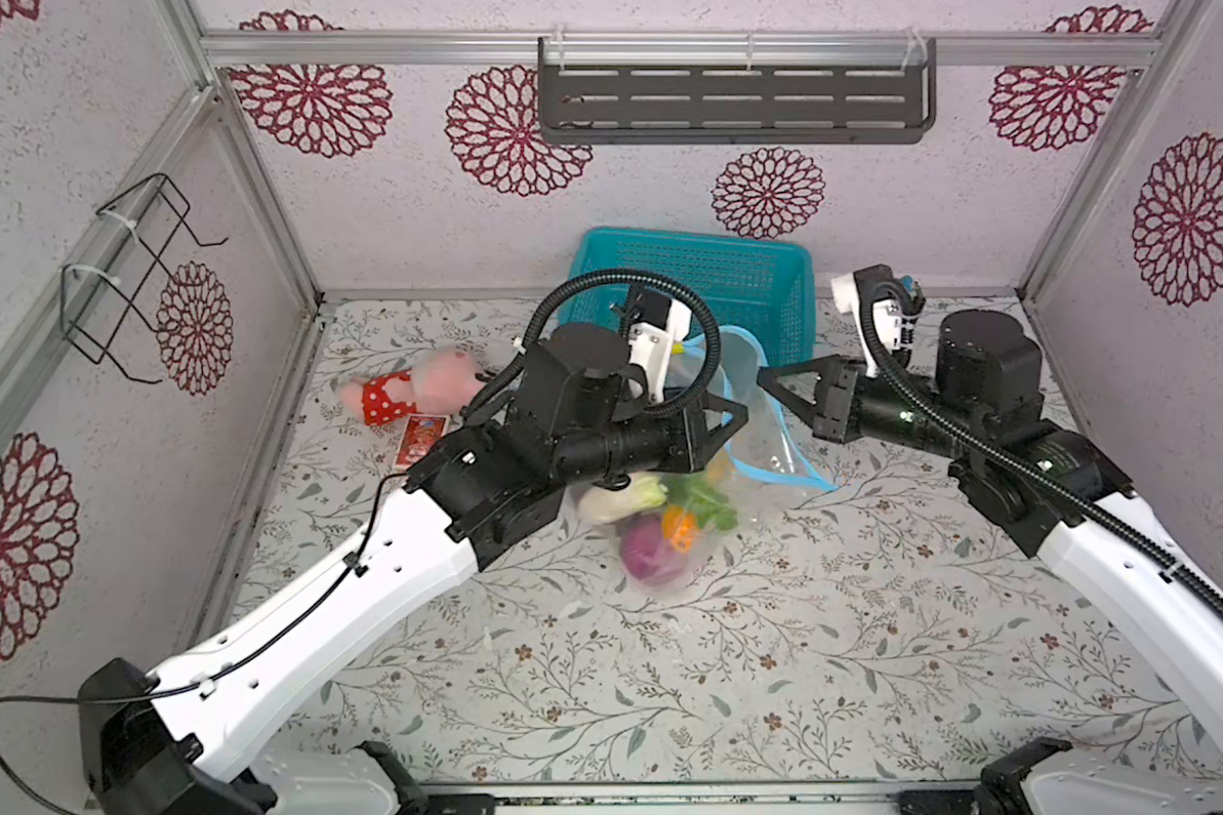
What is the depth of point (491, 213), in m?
1.159
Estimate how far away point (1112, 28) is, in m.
0.952
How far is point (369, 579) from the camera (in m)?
0.451
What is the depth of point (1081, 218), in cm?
113.6
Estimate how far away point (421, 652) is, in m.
0.873
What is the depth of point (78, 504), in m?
0.767
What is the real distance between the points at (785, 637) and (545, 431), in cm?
52.0
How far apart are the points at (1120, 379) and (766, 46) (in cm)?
68.5
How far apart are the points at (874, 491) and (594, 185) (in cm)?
58.8
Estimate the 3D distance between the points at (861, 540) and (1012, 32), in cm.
66.3
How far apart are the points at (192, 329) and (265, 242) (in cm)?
23.9
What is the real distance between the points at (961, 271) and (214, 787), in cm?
121.2
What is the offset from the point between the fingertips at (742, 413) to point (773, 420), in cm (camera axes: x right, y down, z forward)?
3.1, 0.8, 2.2
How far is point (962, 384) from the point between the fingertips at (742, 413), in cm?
18.6
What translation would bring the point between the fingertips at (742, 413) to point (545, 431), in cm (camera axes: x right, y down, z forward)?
-15.3, 0.2, -16.2
